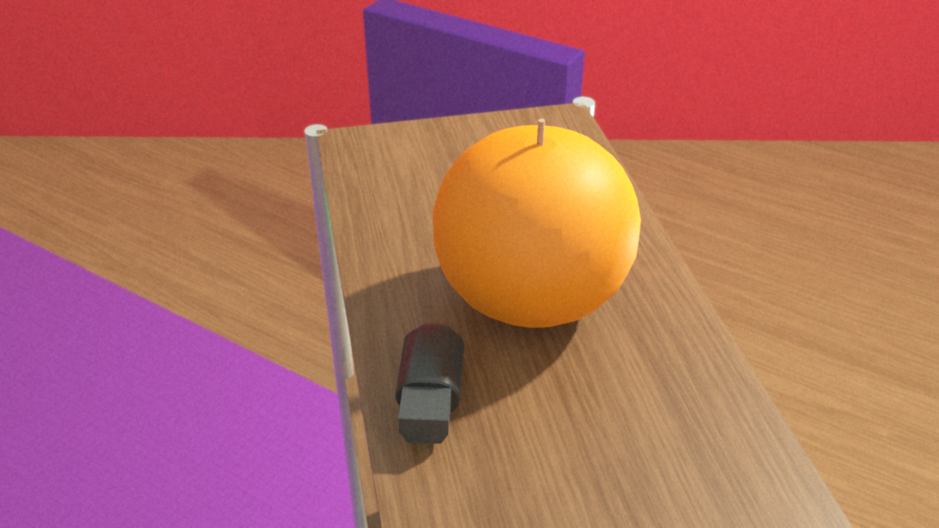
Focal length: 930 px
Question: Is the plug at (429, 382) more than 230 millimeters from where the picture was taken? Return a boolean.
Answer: true

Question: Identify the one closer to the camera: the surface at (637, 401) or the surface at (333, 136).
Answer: surface at (637, 401)

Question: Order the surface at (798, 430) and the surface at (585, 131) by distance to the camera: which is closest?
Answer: surface at (585, 131)

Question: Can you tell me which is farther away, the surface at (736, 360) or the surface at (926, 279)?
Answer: surface at (926, 279)

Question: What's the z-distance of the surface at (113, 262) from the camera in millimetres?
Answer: 2816

